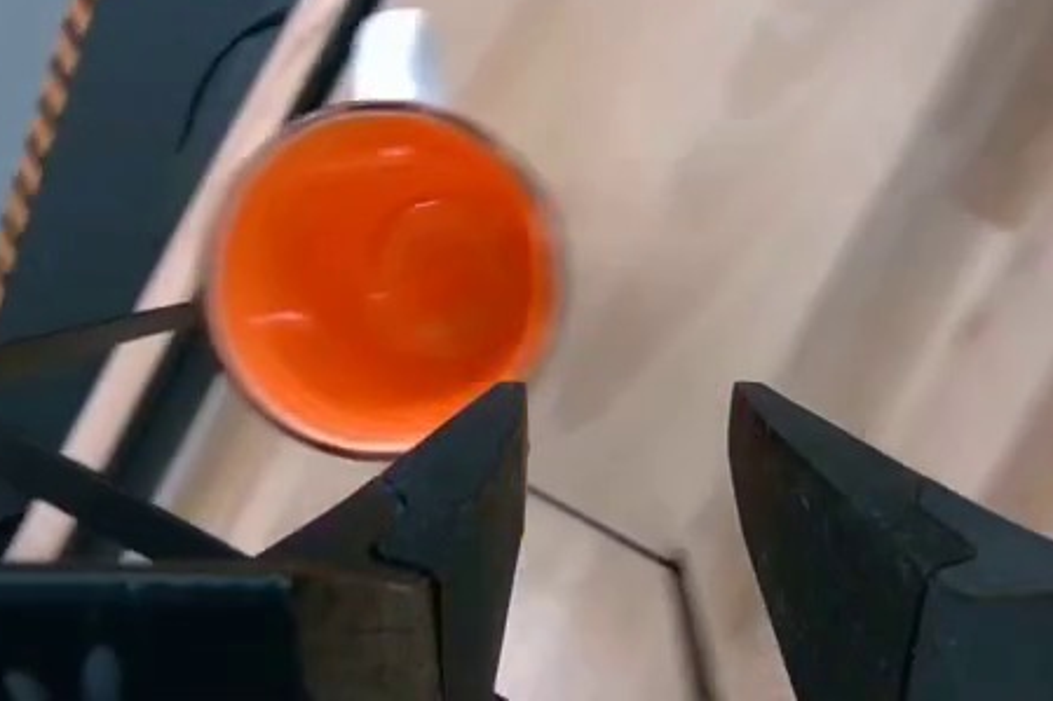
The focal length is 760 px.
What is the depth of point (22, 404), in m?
0.33
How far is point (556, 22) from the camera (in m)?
0.28
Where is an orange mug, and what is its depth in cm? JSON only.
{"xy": [348, 280], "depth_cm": 20.4}
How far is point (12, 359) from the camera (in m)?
0.18
